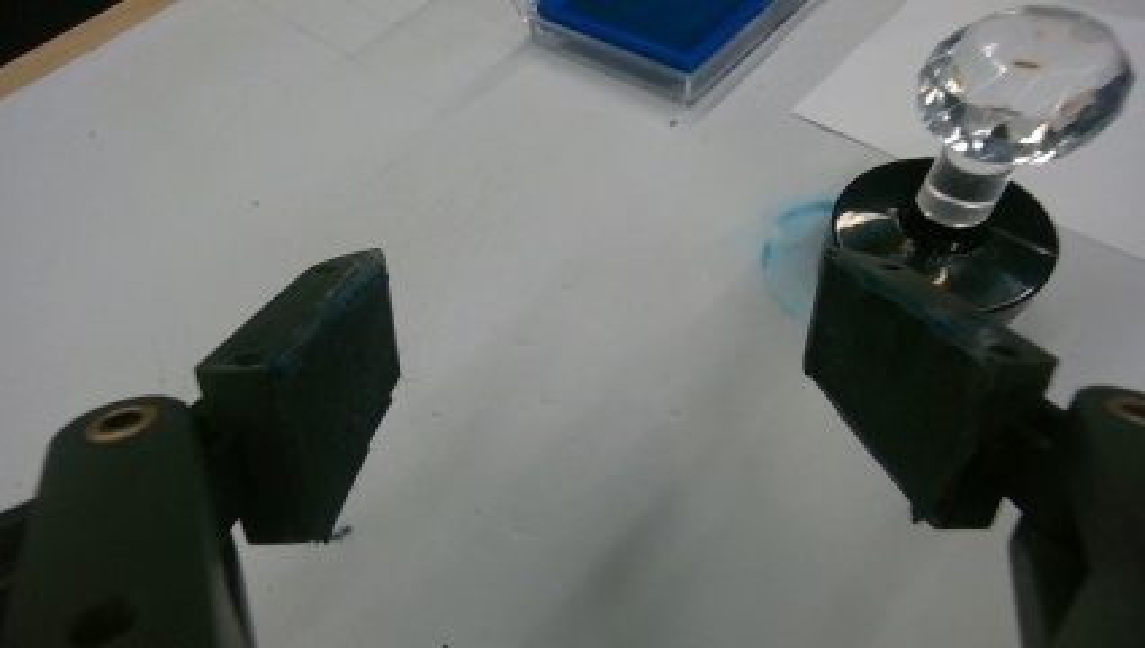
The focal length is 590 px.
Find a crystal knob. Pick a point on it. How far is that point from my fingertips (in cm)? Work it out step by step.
Where the fingertips would meet: pixel (599, 299), depth ≈ 10.8 cm
Crystal knob: pixel (1027, 76), depth ≈ 10.9 cm
Ahead = object depth − fingertip depth = 10.9 − 10.8 = 0.1 cm
Right of the fingertips ≈ 8.1 cm
Down from the fingertips ≈ -4.2 cm
Total distance = √(ahead² + right² + down²) = √(0.1² + 8.1² + (-4.2)²) = 9.1 cm
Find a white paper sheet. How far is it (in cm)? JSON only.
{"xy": [1086, 184], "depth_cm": 17.6}
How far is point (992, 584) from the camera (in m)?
0.13
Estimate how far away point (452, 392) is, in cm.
17.4
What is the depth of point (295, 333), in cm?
7.6
